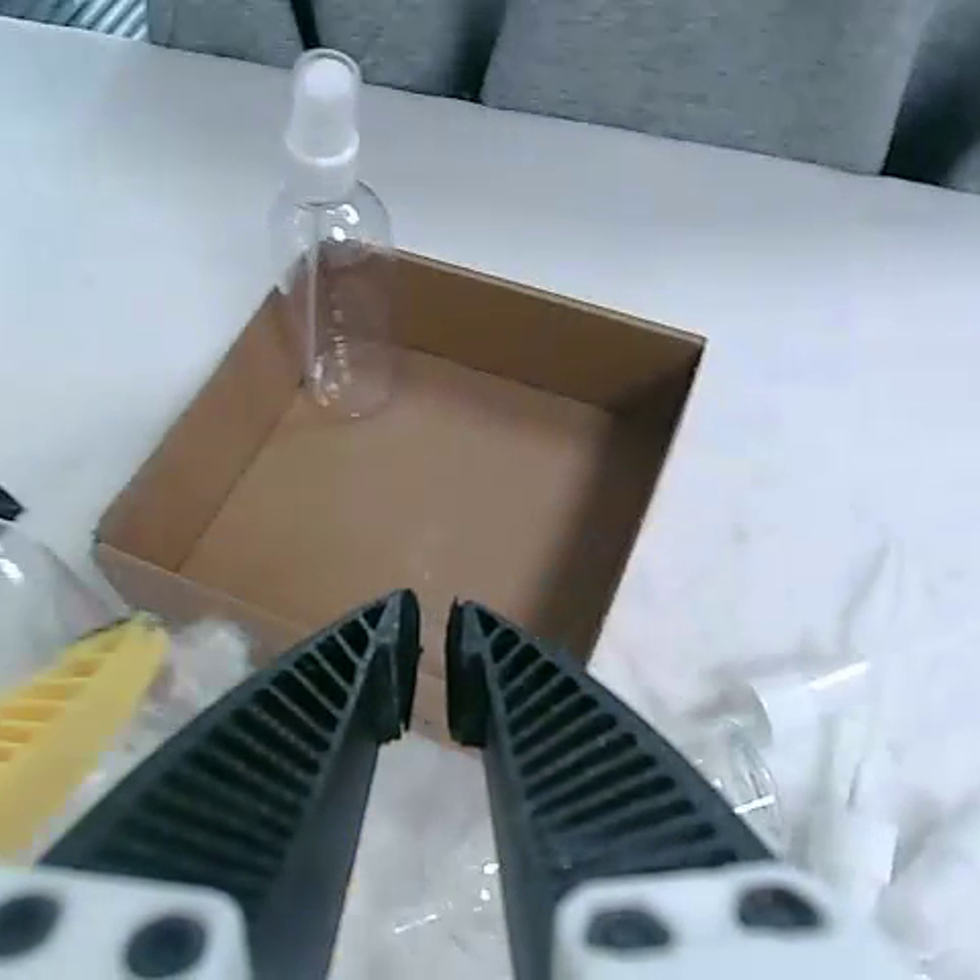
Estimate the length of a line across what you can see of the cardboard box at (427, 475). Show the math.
Real size ≈ 15.9 cm
Edge pixels: (210, 380), (625, 562)
Size in pixels = sqrt((625 - 210)^2 + (562 - 380)^2) = 453 px
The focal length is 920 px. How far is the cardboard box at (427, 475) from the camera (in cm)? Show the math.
Depth = focal length * real size / size in pixels = 920 * 15.9 / 453 = 32.3 cm
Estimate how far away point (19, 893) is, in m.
0.074
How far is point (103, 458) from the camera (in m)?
0.356
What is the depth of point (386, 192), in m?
0.433
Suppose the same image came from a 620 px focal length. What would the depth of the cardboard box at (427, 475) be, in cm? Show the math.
Depth = focal length * real size / size in pixels = 620 * 15.9 / 453 = 21.8 cm
